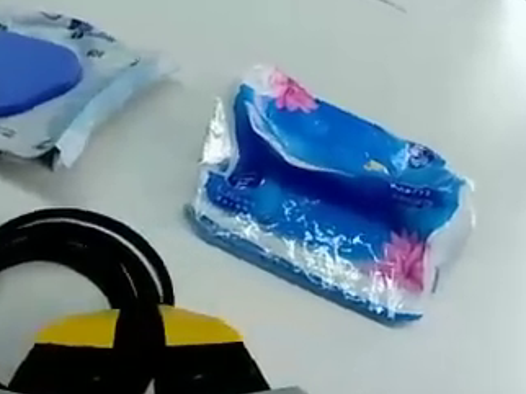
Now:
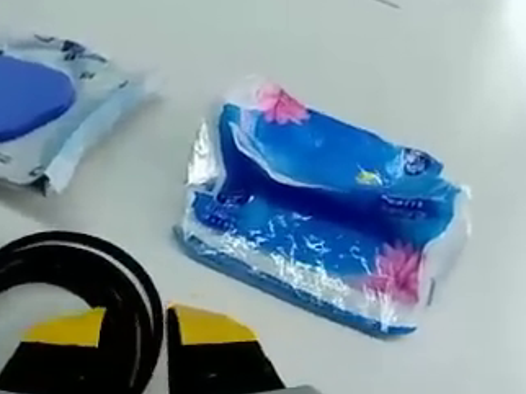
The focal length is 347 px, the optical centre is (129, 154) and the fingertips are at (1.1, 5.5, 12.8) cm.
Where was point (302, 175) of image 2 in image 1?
[315, 160]
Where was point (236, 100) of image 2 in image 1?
[250, 83]
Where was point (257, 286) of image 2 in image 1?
[268, 270]
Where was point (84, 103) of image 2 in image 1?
[93, 80]
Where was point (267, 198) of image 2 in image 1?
[279, 182]
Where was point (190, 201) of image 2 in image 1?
[203, 181]
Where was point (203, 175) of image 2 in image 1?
[218, 155]
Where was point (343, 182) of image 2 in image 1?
[354, 168]
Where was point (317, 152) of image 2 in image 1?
[328, 140]
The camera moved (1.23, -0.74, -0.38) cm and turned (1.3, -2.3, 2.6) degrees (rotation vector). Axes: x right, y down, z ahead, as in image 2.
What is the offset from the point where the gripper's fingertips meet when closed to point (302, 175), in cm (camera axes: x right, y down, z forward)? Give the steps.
In image 1: (315, 160)
Lens distortion: too large to triangulate
Depth ≈ 14.2 cm
Right of the camera ≈ 7.8 cm
Down from the camera ≈ 1.0 cm
Offset = (right, down, depth) - fingertips = (7.8, 1.0, 14.2) - (1.1, 5.5, 12.8) = (6.7, -4.5, 1.4) cm
Between the fingers? no
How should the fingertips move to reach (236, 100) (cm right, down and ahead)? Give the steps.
In image 1: (250, 83)
Lens distortion: too large to triangulate
Depth ≈ 16.1 cm
Right of the camera ≈ 5.2 cm
Down from the camera ≈ -2.6 cm
Offset = (right, down, depth) - fingertips = (5.2, -2.6, 16.1) - (1.1, 5.5, 12.8) = (4.1, -8.1, 3.3) cm
Between the fingers? no
